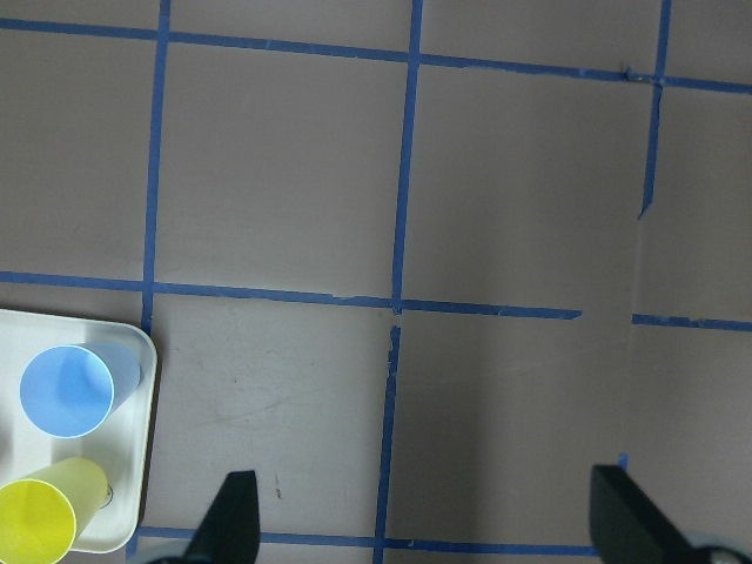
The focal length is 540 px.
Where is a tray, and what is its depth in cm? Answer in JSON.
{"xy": [115, 445], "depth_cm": 52.2}
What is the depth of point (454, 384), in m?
0.54
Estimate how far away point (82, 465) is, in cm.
50.5
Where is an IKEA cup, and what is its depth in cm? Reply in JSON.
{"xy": [74, 384], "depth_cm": 46.9}
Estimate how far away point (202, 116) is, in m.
0.52
